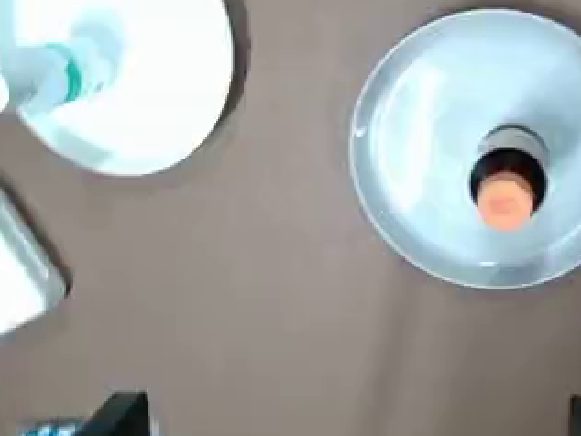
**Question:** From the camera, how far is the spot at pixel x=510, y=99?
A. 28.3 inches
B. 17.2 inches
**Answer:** B. 17.2 inches

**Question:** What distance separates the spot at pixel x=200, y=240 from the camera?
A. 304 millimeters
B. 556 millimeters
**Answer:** B. 556 millimeters

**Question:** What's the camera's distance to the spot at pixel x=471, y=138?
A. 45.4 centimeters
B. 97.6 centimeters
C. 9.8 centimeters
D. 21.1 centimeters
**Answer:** A. 45.4 centimeters

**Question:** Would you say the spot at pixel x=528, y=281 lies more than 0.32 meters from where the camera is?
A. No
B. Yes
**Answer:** B. Yes

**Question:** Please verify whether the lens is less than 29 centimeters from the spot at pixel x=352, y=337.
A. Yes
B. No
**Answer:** B. No

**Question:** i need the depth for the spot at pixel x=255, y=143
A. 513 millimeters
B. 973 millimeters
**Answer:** A. 513 millimeters

